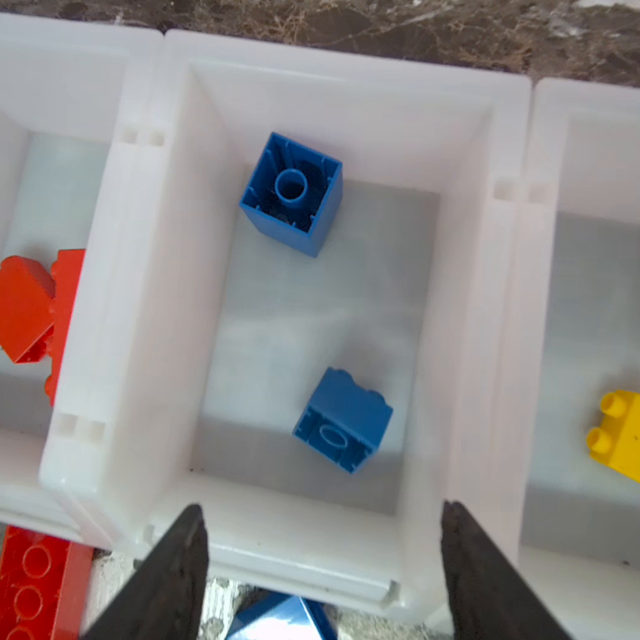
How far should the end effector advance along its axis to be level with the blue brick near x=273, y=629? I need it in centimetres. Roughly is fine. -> 4 centimetres
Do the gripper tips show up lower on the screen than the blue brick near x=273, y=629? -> No
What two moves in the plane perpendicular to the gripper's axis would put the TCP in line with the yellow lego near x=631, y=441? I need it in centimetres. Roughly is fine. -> Right: 13 centimetres, down: 4 centimetres
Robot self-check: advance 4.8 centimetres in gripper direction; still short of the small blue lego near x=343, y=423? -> Yes
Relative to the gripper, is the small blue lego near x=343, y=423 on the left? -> No
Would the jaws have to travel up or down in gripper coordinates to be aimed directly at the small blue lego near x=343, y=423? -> Down
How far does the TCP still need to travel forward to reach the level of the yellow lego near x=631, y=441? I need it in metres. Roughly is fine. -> 0.06 metres
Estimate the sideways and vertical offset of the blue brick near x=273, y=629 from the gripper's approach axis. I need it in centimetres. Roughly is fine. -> Left: 2 centimetres, down: 11 centimetres
